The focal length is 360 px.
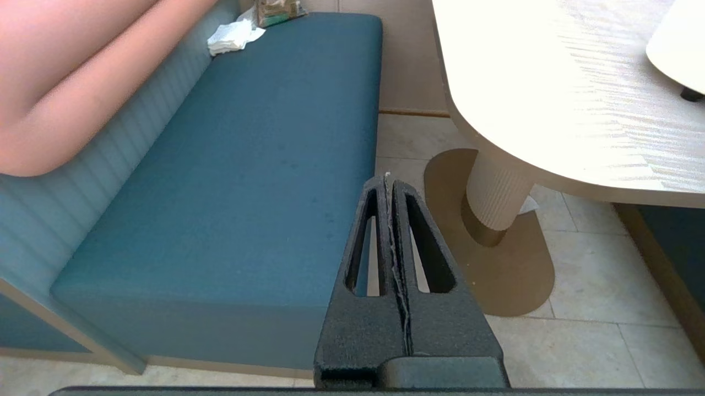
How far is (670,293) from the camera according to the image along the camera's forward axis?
3.389 feet

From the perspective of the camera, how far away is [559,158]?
0.38 m

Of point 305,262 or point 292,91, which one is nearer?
point 305,262

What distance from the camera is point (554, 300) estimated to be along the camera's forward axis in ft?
3.45

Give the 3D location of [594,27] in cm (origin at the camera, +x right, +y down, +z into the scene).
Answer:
(39.3, -28.7, 58.2)

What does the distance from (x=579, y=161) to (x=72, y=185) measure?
813 millimetres

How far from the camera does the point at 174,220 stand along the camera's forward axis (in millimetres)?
699

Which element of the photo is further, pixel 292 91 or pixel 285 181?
pixel 292 91

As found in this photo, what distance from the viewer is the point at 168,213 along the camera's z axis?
2.336ft

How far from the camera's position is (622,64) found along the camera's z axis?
1.667 ft

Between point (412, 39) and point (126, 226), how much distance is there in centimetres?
125.4

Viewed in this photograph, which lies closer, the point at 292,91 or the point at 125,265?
the point at 125,265

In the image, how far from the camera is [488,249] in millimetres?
1169

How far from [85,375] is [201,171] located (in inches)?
24.56

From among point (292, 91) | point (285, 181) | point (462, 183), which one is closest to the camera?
point (285, 181)

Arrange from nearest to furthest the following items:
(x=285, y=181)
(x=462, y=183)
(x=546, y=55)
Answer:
1. (x=546, y=55)
2. (x=285, y=181)
3. (x=462, y=183)

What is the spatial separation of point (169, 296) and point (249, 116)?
49.5cm

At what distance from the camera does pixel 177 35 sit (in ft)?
2.57

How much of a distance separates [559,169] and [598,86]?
0.647 feet

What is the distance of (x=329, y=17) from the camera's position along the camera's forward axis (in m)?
1.33

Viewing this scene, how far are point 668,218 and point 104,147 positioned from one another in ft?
4.81

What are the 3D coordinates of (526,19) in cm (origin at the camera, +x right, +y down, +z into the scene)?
(29.0, -30.9, 59.9)

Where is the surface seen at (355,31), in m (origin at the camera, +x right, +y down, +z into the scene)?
(0.001, -0.597, 1.245)
